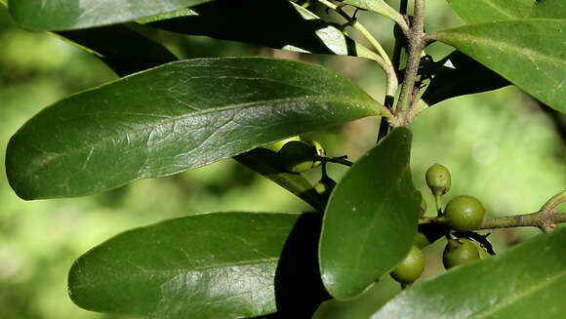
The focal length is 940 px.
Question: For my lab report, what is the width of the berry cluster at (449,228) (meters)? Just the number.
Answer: 0.020

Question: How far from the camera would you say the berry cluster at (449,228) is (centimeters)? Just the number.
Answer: 18.3

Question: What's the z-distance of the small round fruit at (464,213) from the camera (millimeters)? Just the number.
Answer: 178

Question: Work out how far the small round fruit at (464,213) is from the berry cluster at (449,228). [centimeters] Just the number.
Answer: 0.6

